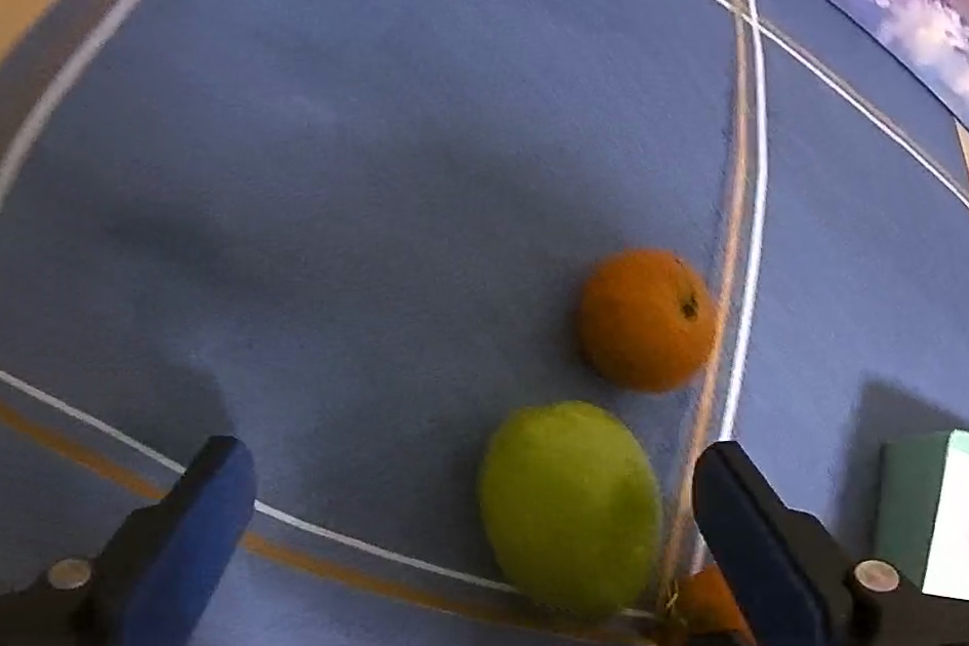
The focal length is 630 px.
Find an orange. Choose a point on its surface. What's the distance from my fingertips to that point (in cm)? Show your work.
Where the fingertips would meet: pixel (467, 431), depth ≈ 13.1 cm
Orange: pixel (644, 308), depth ≈ 14.1 cm
Forward = object depth - fingertip depth = 14.1 - 13.1 = 1.0 cm
Right of the fingertips ≈ 4.1 cm
Down from the fingertips ≈ -2.5 cm
Total distance = √(forward² + right² + down²) = √(1.0² + 4.1² + (-2.5)²) = 4.9 cm
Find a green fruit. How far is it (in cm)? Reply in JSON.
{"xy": [564, 488], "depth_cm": 11.8}
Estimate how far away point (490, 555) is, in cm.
13.4
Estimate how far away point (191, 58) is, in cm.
14.2
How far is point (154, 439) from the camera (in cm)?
11.6
